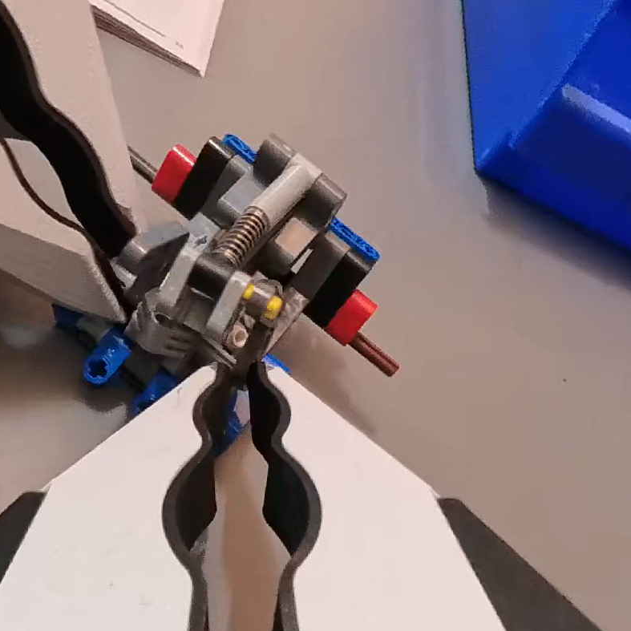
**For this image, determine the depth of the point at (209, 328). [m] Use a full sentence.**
The camera sees the point at (209, 328) at a depth of 0.137 m.

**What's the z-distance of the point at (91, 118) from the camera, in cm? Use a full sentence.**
From where the picture was taken, the point at (91, 118) is about 14.1 cm away.

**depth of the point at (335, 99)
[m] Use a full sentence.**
The depth of the point at (335, 99) is 0.296 m.

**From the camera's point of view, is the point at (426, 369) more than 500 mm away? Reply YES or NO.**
NO

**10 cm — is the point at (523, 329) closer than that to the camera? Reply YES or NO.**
NO

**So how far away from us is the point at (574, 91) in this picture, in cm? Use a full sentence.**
The range from the camera to the point at (574, 91) is 27.4 cm.

